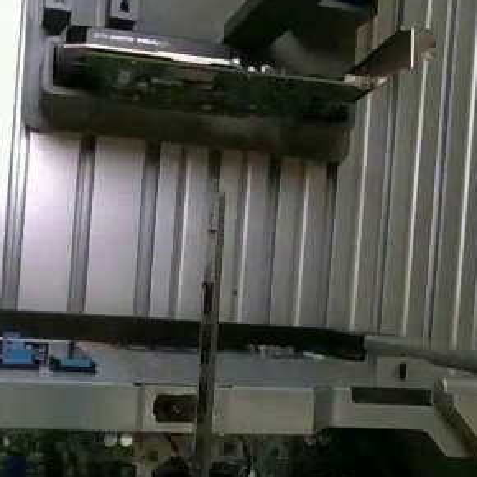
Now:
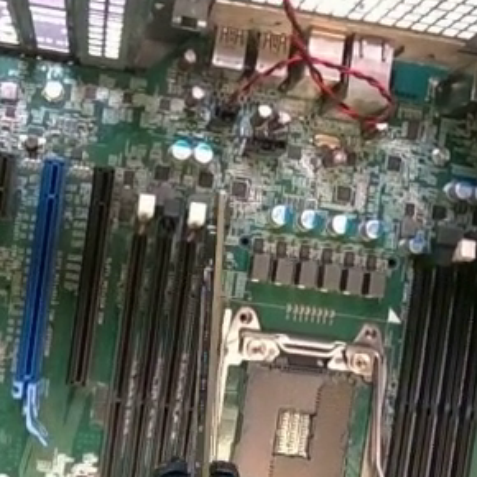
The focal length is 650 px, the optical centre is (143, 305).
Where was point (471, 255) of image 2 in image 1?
out of view
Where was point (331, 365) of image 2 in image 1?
out of view
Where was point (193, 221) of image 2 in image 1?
out of view
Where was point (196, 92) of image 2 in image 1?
hidden
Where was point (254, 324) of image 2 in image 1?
out of view
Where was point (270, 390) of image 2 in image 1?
out of view
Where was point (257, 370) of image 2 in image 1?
out of view
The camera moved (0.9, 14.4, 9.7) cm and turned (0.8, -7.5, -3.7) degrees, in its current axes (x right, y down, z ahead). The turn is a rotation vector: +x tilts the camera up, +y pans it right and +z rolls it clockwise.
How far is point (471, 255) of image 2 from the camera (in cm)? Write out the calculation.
Same point in image 1: out of view, so can't triangulate
Estimated depth ≈ 26.5 cm
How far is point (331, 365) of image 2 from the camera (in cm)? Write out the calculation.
Same point in image 1: out of view, so can't triangulate
Estimated depth ≈ 28.0 cm
